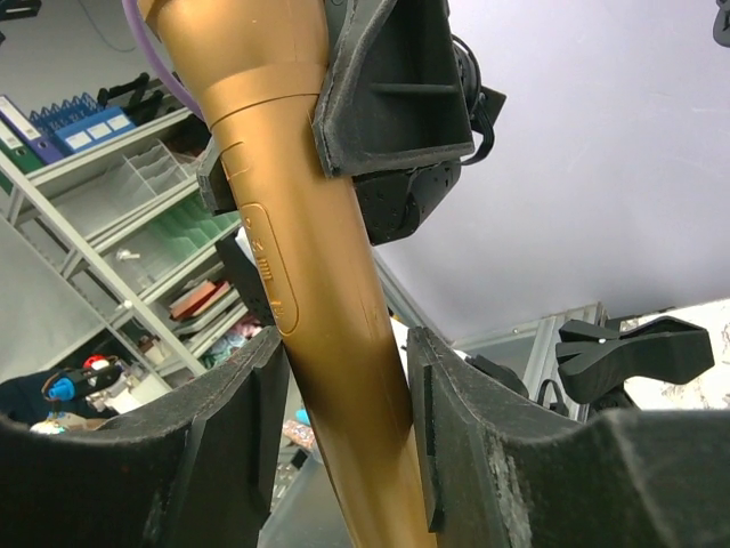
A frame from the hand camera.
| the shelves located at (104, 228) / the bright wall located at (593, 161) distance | 210.1cm |
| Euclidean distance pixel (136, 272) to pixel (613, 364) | 223.4cm |
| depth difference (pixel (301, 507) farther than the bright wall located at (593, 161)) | 17.4cm |
